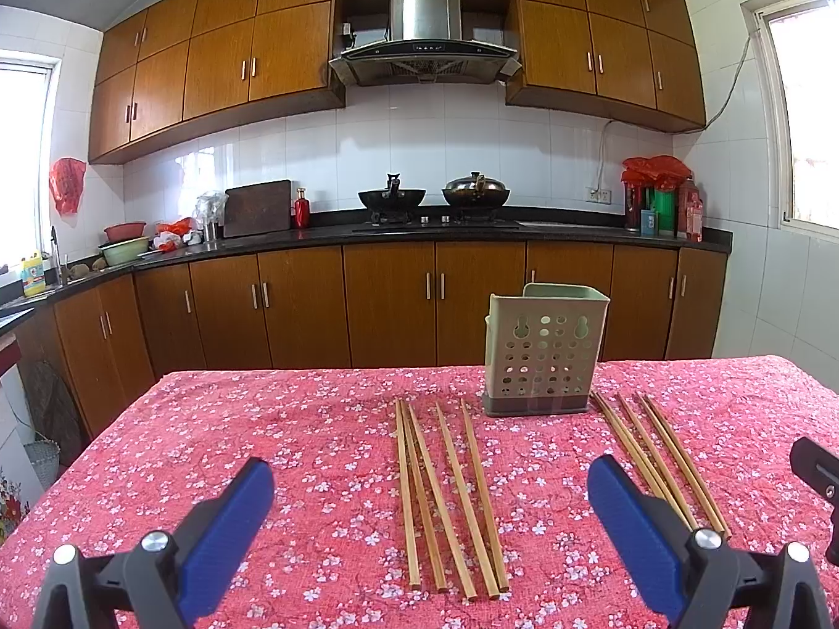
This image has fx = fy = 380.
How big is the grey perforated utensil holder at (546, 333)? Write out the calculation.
True size: about 15.6 cm
Edges: (543, 414), (548, 284)
Apparent size = sqrt((548 - 543)^2 + (414 - 284)^2) = 130 px
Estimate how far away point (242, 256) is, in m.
1.46
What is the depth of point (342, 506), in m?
0.30
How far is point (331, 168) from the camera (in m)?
1.85
